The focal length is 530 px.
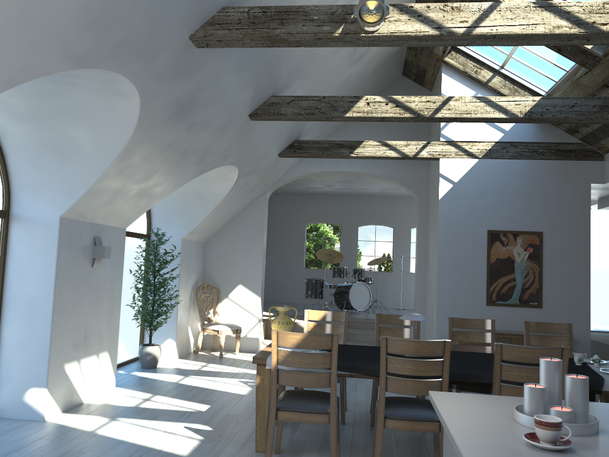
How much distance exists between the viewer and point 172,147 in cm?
521

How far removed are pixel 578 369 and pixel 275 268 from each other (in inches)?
411

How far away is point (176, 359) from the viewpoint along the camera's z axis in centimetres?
791

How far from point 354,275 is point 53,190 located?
318 inches

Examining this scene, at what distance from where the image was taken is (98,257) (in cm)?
536

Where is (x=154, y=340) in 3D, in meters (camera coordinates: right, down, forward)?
(-2.24, 1.67, 7.88)

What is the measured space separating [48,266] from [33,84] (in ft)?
5.39

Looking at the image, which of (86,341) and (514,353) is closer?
(514,353)

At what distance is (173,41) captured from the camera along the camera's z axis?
3.80m

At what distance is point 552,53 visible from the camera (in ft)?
20.9

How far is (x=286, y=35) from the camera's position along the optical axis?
3.80 metres

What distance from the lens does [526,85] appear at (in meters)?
7.31

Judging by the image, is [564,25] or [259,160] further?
[259,160]

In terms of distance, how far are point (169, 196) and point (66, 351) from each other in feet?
10.9

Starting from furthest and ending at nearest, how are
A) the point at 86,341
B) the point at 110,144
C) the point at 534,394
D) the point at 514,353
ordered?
the point at 86,341 → the point at 110,144 → the point at 514,353 → the point at 534,394

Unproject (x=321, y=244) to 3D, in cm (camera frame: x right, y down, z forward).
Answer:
(46, 44, 1417)

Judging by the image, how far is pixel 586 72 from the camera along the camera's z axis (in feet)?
18.9

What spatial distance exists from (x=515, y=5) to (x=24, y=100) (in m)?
3.79

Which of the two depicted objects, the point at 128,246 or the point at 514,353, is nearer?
the point at 514,353

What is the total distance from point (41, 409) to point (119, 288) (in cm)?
163

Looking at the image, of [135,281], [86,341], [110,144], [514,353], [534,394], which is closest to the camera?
[534,394]

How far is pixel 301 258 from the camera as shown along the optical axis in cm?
1409

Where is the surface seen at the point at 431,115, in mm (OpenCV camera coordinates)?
(1351, -1205, 5610)
